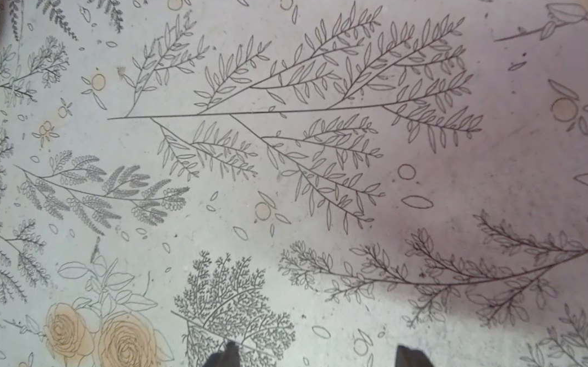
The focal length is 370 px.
Input: How far is pixel (69, 149) from pixel (371, 358) (m)? Number only.
Output: 0.177
Input: Which is farther away in this picture, pixel (15, 242) or pixel (177, 165)?
Output: pixel (15, 242)
Input: Range to pixel (69, 149) (m)? Number only.
Output: 0.201
Input: Looking at this photo, what's the depth of pixel (453, 253) (m)? Number only.
Output: 0.135
Input: How far do you reckon pixel (483, 290) is from pixel (228, 165) (m)? Number only.
Output: 0.112
Input: What's the distance to pixel (371, 358) from the camera position (m)? Number only.
Output: 0.148
Input: How far away does pixel (228, 165) sit from the point where this was shot (m)? Number only.
Output: 0.168
